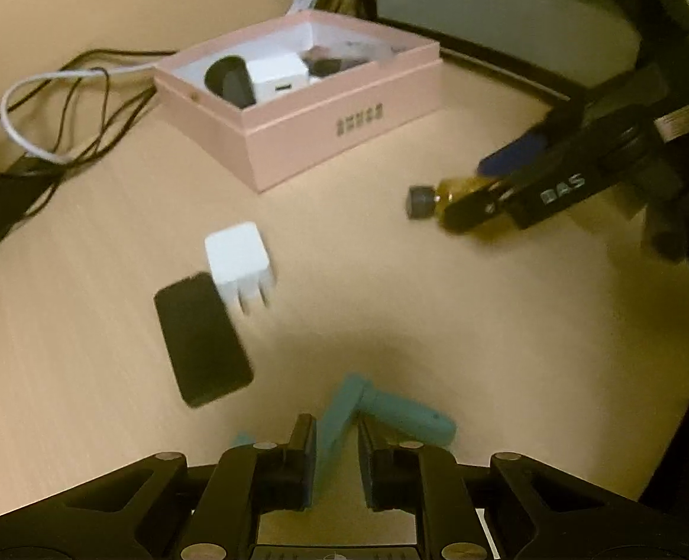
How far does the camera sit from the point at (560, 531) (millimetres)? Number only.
58
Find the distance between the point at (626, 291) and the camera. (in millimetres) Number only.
246
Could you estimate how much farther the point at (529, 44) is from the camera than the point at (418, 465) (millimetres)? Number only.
278
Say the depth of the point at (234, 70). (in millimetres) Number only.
386
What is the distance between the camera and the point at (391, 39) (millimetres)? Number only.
380
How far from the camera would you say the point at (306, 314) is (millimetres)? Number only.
247
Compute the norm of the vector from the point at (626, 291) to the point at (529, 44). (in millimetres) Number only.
271
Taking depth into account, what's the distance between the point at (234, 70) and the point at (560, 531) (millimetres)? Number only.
434
